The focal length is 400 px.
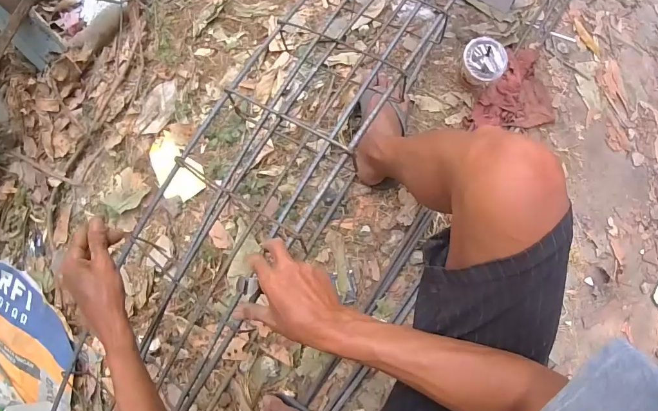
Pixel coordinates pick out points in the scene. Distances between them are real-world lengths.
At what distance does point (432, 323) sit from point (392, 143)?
31.8cm

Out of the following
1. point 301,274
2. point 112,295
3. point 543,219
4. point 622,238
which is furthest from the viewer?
point 622,238

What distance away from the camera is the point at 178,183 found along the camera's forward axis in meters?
0.84

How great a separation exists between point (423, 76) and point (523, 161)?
0.56 metres

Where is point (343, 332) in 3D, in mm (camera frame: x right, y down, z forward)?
(14, 142, 428)

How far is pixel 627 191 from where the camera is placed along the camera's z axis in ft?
2.40

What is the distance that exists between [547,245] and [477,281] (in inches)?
3.08

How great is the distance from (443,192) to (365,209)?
0.36 meters

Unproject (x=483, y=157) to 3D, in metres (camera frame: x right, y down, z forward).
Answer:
(0.144, -0.045, 0.350)

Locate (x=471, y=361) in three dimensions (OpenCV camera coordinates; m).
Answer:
(0.142, 0.161, 0.363)

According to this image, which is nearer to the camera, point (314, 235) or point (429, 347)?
point (429, 347)

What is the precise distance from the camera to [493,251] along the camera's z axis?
0.34 metres

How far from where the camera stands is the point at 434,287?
0.41 meters

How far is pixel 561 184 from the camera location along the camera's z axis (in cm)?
32.0

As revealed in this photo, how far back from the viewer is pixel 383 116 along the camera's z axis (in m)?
0.74

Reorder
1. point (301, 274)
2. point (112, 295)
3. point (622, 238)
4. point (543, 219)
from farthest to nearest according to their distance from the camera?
point (622, 238) > point (301, 274) > point (112, 295) > point (543, 219)

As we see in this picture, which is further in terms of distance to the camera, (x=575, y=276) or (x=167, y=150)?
(x=167, y=150)

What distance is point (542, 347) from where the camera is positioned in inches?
14.69

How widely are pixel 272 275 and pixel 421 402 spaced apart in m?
0.25

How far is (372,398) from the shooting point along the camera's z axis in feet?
2.32

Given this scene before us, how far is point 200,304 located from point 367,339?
1.558 feet

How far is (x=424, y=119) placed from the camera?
82.1 cm

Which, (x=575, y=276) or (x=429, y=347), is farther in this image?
(x=575, y=276)
